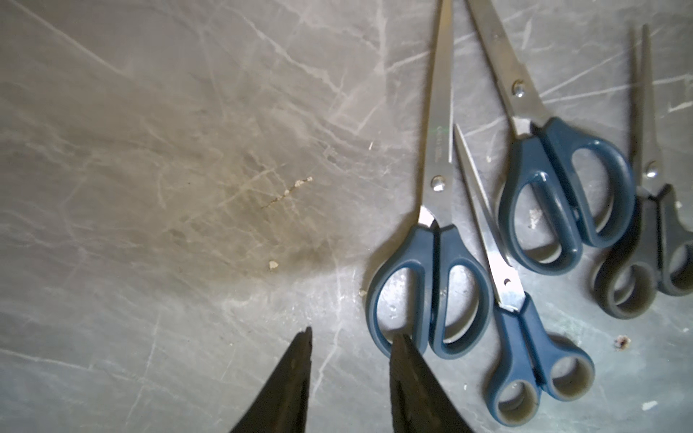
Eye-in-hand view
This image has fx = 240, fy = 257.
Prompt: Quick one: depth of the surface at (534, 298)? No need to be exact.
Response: 140mm

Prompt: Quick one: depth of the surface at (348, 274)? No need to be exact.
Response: 128mm

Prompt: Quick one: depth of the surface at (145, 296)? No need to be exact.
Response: 123mm

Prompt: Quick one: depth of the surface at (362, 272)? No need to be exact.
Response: 129mm

